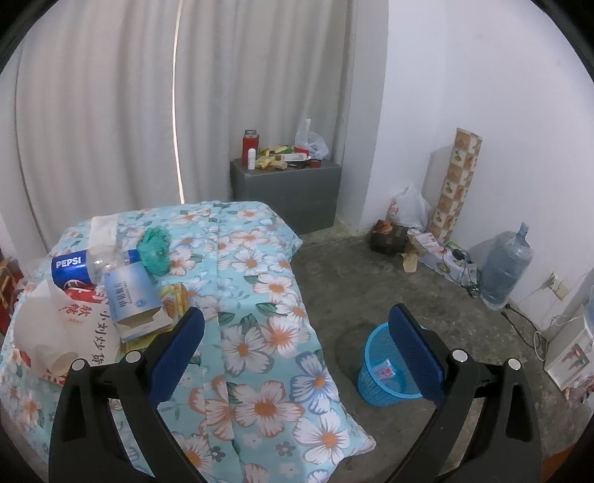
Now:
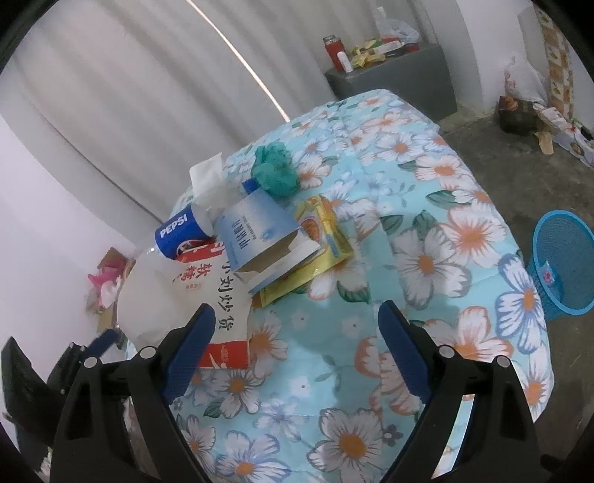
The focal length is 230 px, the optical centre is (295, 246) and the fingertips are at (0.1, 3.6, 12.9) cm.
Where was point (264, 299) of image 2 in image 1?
[129, 348]
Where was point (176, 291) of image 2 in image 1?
[62, 320]
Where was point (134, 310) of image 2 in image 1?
[34, 324]
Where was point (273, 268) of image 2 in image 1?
[140, 328]
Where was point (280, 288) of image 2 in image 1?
[140, 343]
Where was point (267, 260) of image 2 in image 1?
[136, 321]
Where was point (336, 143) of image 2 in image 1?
[205, 244]
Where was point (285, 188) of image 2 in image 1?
[158, 270]
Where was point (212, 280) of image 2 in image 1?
[91, 322]
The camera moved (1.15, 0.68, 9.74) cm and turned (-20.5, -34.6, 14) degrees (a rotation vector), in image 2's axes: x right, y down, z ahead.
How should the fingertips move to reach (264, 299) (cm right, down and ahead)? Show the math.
Same point in image 1: (129, 348)
Lens distortion: too large to triangulate
Depth ≈ 21.6 cm
Right of the camera ≈ -3.0 cm
Down from the camera ≈ 5.2 cm
From the fingertips = (right, down, depth) − fingertips = (-3.0, 5.2, 21.6) − (0.1, 3.6, 12.9) = (-3.1, 1.6, 8.7) cm
Is that point where the fingertips would close? no
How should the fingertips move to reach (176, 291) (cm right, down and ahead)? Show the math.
Same point in image 1: (62, 320)
Lens distortion: too large to triangulate
Depth ≈ 20.9 cm
Right of the camera ≈ -12.2 cm
Down from the camera ≈ 4.7 cm
From the fingertips = (right, down, depth) − fingertips = (-12.2, 4.7, 20.9) − (0.1, 3.6, 12.9) = (-12.3, 1.1, 8.0) cm
Is that point where the fingertips would close? no
